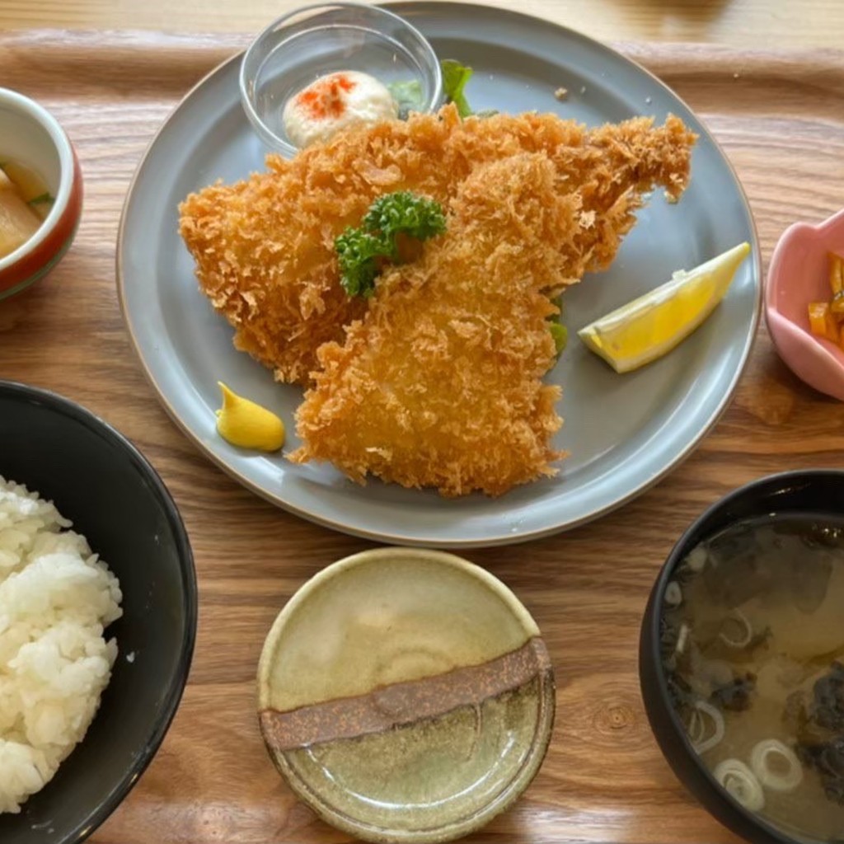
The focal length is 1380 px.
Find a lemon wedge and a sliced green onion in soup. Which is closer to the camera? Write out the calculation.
Lemon wedge: pixel (662, 313), depth ≈ 51.5 cm
Sliced green onion in soup: pixel (740, 783), depth ≈ 41.7 cm
Compare the depths: 41.7 < 51.5
Closer: sliced green onion in soup
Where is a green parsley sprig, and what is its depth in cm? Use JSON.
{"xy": [384, 237], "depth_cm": 49.0}
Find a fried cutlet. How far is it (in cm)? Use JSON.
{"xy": [365, 165], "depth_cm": 50.7}
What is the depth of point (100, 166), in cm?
55.4
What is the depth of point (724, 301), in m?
0.527
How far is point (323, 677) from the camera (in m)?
0.447
